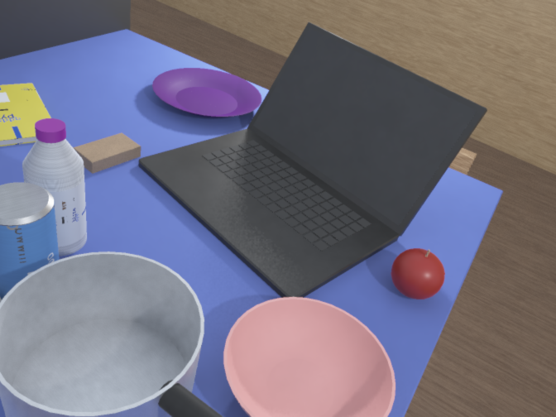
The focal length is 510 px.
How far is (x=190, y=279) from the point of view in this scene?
0.607m

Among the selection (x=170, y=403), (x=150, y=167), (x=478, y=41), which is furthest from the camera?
(x=478, y=41)

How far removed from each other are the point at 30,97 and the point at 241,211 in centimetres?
44.1

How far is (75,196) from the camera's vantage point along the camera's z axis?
56.1 cm

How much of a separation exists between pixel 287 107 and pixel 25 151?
421 mm

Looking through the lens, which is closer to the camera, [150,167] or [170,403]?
[170,403]

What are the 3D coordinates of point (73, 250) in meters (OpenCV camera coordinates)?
(-0.245, 0.050, 0.601)

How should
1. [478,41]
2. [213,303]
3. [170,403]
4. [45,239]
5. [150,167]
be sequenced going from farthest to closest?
[478,41] → [150,167] → [213,303] → [45,239] → [170,403]

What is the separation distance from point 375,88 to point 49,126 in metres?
0.480

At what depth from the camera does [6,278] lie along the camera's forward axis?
19.43 inches

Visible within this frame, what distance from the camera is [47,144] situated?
524 mm

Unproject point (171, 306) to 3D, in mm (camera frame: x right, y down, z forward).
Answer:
(-105, 97, 501)

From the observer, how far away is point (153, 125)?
2.883 ft

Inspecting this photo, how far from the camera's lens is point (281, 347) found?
544 mm

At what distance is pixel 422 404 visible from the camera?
1400 mm

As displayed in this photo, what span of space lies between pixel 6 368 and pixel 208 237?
11.69 inches

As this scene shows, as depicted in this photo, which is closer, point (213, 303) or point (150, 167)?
point (213, 303)

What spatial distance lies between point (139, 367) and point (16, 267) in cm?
15.4

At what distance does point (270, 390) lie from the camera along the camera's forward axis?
503 mm

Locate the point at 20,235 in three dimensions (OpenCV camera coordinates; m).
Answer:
(-0.238, 0.025, 0.464)

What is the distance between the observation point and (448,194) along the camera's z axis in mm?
884

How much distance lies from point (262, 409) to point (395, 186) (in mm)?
398
